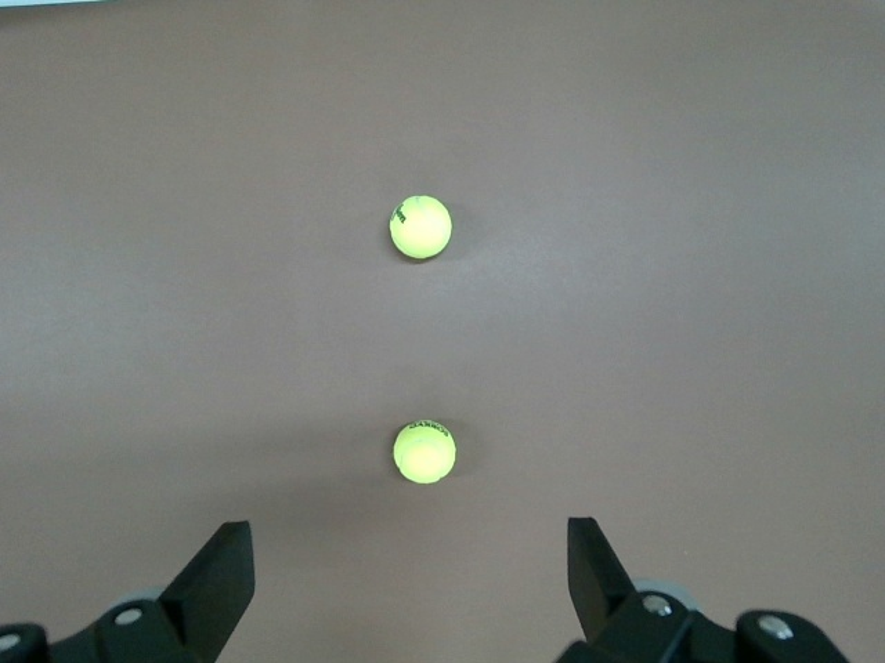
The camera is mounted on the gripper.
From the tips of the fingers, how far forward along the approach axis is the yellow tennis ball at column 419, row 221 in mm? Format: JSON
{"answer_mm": 414}

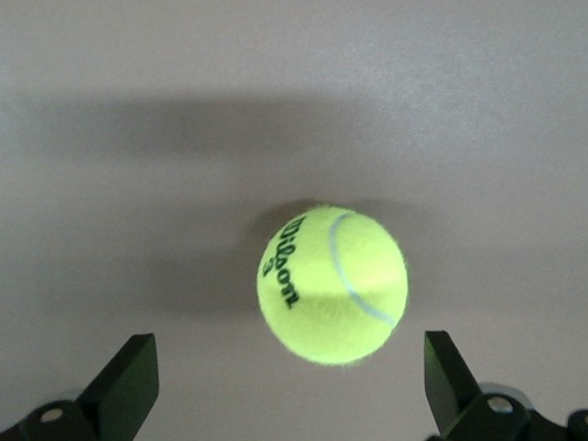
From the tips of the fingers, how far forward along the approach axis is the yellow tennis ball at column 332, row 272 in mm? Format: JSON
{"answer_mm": 21}

